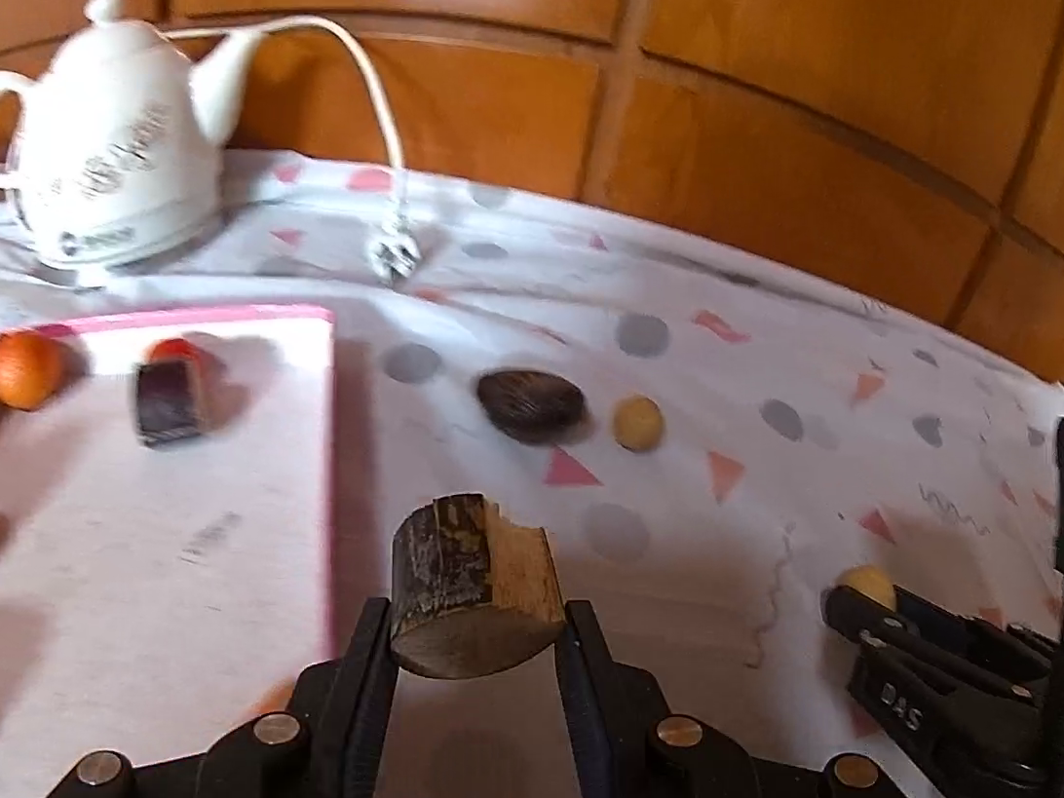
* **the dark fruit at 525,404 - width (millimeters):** 44
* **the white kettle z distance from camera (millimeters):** 275
